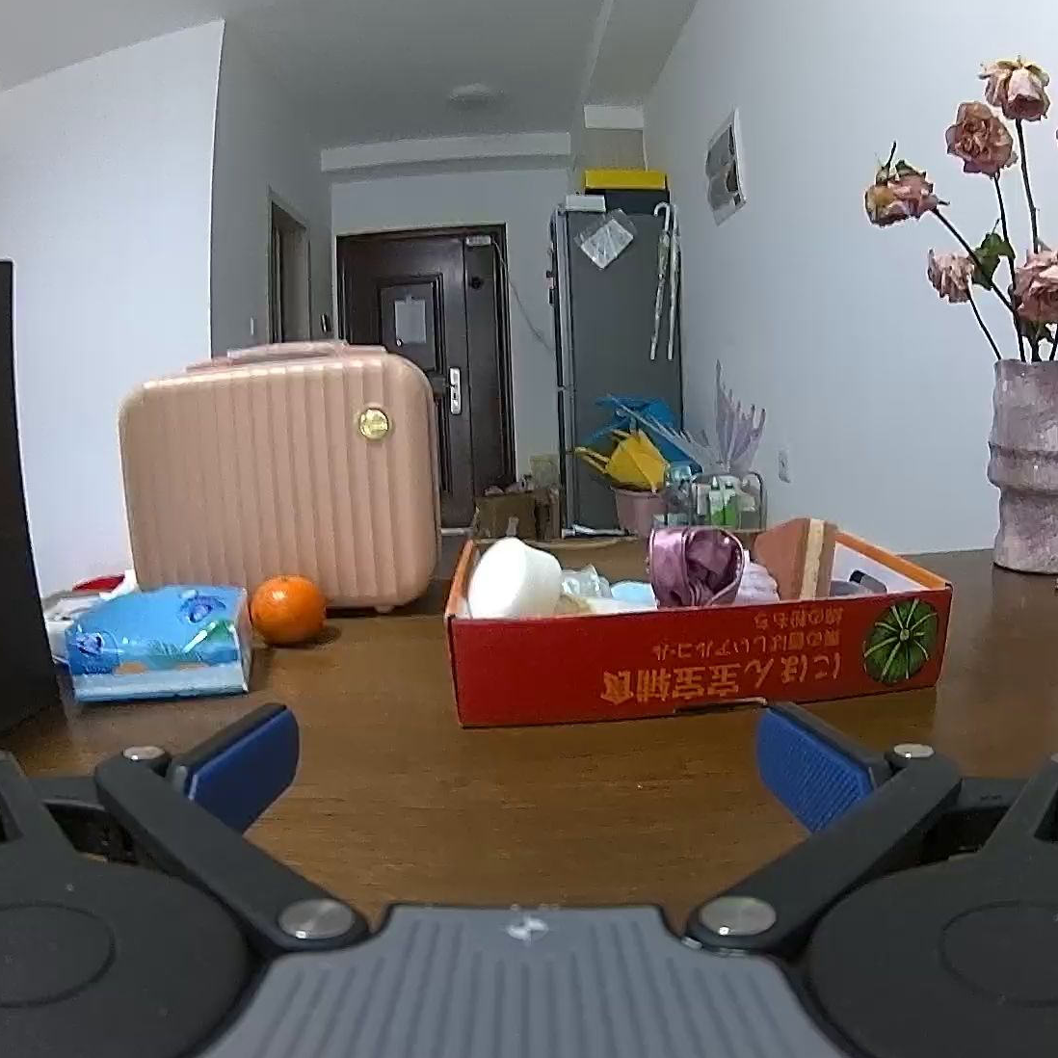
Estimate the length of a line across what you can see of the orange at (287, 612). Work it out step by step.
Physical span ≈ 5.6 cm
Endpoints: (287, 576), (287, 644)
Span in the image = 644 - 576 = 68 px
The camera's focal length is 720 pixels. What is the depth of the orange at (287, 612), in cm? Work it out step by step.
Distance = focal length * physical span / span in the image = 720 * 5.6 / 68 = 59.3 cm
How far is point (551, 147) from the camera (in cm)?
421.0
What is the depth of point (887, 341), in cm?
135.7
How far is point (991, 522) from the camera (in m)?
1.047
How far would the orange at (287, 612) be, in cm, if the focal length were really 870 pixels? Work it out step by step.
Distance = focal length * physical span / span in the image = 870 * 5.6 / 68 = 71.6 cm
